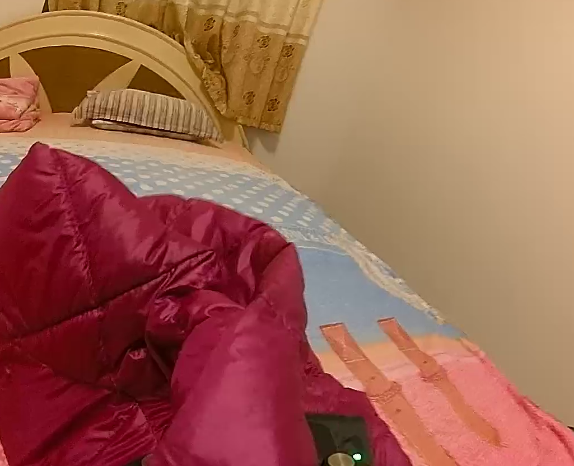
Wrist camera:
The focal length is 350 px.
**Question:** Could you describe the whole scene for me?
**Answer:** This is a bedroom with a bed that has an arched headboard, pillows and a colourful bedspread in blue, pink and orange tones. A magenta quilted puffer garment is bunched up in the foreground, with part of a dark device showing at the bottom. Patterned gold curtains hang behind the headboard, beside a plain pale wall.

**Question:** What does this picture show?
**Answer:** A shiny magenta quilted puffer garment is bunched up in front of the camera, with a bed behind it.

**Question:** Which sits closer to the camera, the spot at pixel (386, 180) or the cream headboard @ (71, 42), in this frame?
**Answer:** The cream headboard @ (71, 42)

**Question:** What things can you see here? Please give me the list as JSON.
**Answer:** ["magenta quilted puffer garment", "bed", "arched headboard", "striped pillow", "pink pillow", "multicoloured bedspread", "patterned gold curtains", "pale wall", "dark device with a small light"]

